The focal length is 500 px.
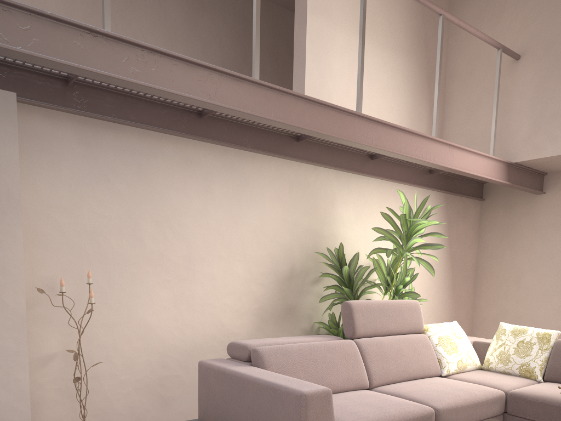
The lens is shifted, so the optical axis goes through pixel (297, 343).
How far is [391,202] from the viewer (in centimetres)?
481

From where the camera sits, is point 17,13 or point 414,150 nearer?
point 17,13

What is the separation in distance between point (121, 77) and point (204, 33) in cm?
353

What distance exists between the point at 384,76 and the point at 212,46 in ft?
6.59

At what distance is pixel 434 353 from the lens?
3747 mm

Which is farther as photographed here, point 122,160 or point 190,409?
point 190,409

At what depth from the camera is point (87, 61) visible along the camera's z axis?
92.5 inches

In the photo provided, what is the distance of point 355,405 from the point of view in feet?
9.04

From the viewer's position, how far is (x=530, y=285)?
17.6 feet

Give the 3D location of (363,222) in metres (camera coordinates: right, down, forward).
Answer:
(0.61, -1.12, 4.60)

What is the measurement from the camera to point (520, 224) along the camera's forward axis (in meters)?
5.41

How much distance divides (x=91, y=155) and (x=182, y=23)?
3006mm

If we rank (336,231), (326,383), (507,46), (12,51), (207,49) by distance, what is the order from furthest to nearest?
1. (207,49)
2. (507,46)
3. (336,231)
4. (326,383)
5. (12,51)

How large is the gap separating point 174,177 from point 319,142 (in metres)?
1.37

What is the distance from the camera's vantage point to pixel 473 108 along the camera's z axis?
503 centimetres

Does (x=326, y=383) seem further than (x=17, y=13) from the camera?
Yes

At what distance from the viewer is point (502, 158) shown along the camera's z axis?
482cm

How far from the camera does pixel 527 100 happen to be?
4.60 meters

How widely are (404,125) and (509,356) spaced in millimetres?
2584

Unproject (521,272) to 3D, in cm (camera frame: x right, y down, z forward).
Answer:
(245, -77, 544)

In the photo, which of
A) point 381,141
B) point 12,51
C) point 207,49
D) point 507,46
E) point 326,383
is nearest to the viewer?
point 12,51

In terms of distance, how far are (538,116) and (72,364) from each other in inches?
176

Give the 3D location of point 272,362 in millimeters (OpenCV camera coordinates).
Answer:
(-141, 110, 2830)
